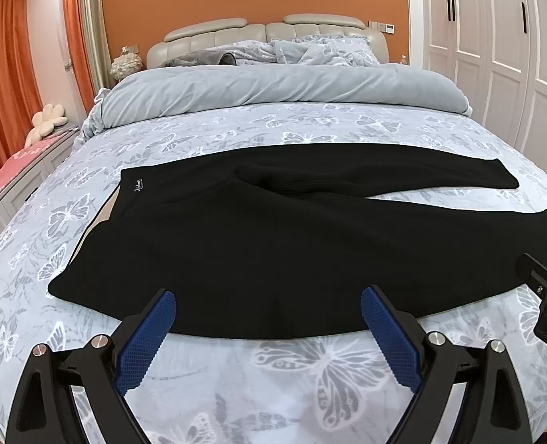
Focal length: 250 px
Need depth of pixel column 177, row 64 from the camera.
Approximately 41.5 inches
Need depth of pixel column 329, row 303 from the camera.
Approximately 9.0 inches
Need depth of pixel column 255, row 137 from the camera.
Approximately 22.7 inches
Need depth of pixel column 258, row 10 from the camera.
Approximately 54.2 inches
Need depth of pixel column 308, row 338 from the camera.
Approximately 8.2 inches
